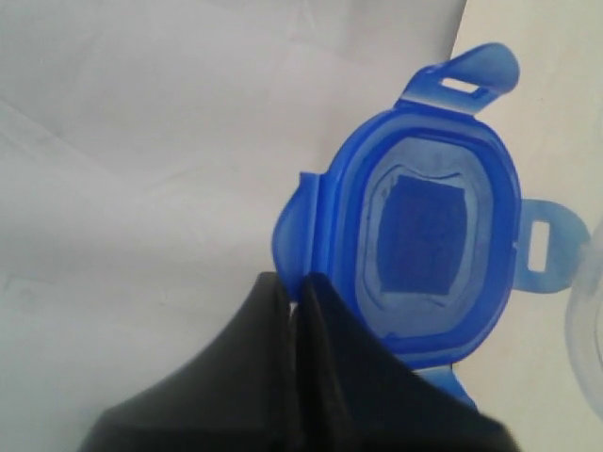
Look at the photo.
Operator: Please give distance of the spot at 453,37 from the spot at 269,23.
A. 2.4 inches
B. 8.3 inches
C. 4.5 inches
D. 1.3 inches
Robot: B
Operator: Which is nearer to us in this shot, the spot at 82,377 or the spot at 337,312?
A. the spot at 337,312
B. the spot at 82,377
Robot: A
Operator: Can you tell how far the spot at 416,409 is from the camera?
A. 2.4 inches
B. 4.1 inches
Robot: A
Operator: How far is the spot at 48,203 from where the picture was taken?
A. 83.1 inches
B. 30.5 inches
C. 50.3 inches
D. 18.4 inches
Robot: D
Operator: Give me the depth of the spot at 269,23.
A. 87.5 inches
B. 188.1 inches
C. 40.7 inches
D. 18.9 inches
Robot: D
